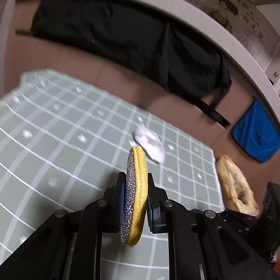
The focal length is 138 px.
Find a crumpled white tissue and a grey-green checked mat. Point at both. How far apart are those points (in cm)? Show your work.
Crumpled white tissue: pixel (151, 145), depth ≈ 29.0 cm
Grey-green checked mat: pixel (44, 146), depth ≈ 19.0 cm
Offset across the image ≈ 18.1 cm
Depth offset = 29.0 − 19.0 = 10.0 cm
Total distance = √(offset across the image² + depth offset²) = √(18.1² + 10.0²) = 20.7 cm
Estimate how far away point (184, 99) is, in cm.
36.6
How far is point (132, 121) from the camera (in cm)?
34.1
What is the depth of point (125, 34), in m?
0.26
